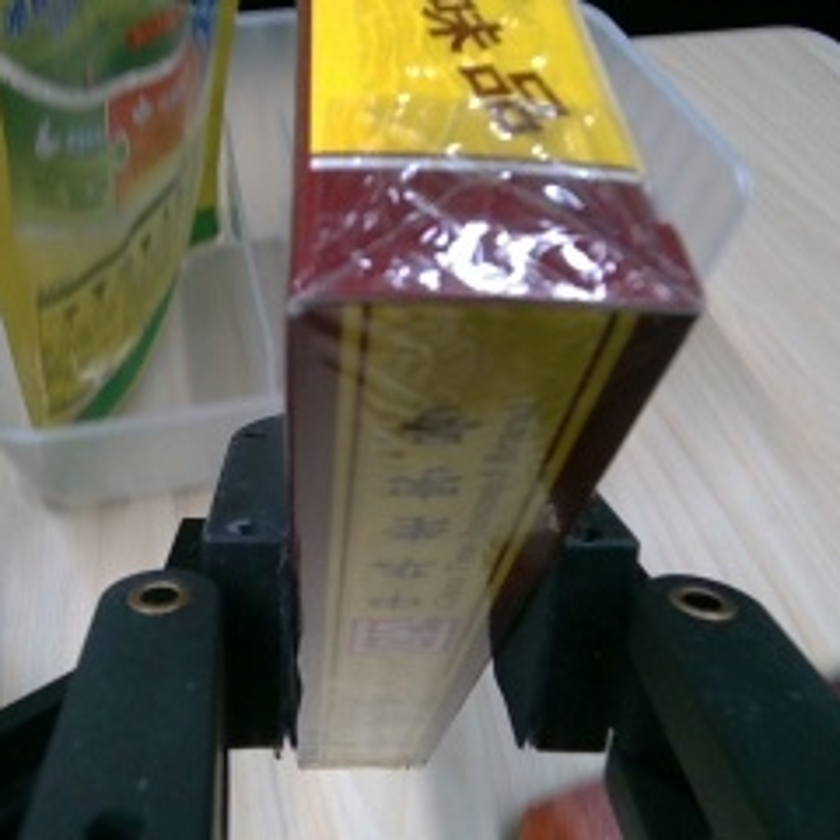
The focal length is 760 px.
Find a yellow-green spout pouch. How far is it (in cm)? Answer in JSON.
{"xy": [96, 194], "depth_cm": 18.2}
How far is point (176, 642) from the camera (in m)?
0.064
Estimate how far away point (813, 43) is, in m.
0.453
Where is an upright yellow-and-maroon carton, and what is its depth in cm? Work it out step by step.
Location: (463, 435)
Opposite edges: (288, 385), (656, 385)
Apparent size = 656 - 288 = 368 px
True size ~ 2.4 cm
Depth = focal length * true size / apparent size = 760 * 2.4 / 368 = 5.0 cm
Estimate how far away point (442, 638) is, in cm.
8.1
